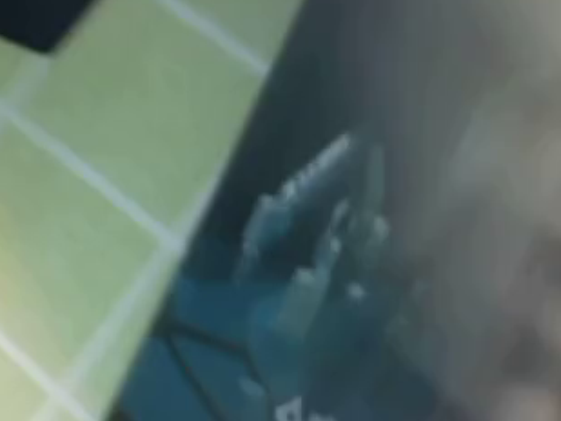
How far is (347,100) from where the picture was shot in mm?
229

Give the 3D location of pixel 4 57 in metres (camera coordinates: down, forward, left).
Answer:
(-0.035, 0.264, 0.064)

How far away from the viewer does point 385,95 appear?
8.92 inches

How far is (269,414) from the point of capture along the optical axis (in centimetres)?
21.9

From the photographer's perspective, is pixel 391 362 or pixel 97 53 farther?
pixel 97 53

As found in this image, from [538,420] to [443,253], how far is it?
0.122 feet

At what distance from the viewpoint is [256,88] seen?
239mm

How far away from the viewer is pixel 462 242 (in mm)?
214

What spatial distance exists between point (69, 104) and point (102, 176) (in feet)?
0.066

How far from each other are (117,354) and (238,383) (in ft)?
0.095

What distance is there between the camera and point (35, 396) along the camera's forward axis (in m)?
0.238

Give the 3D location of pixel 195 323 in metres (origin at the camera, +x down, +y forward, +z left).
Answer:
(0.024, 0.229, 0.018)

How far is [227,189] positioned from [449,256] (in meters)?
0.050

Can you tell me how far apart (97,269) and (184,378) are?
3.3 cm

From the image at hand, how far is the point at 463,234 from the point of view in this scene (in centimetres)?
21.4

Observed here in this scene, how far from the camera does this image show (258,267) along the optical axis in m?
0.228

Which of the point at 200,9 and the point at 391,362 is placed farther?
the point at 200,9

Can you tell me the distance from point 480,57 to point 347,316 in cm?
5.8

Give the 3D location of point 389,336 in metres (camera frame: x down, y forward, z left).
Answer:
(0.025, 0.214, -0.021)

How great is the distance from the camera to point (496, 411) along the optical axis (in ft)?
0.667
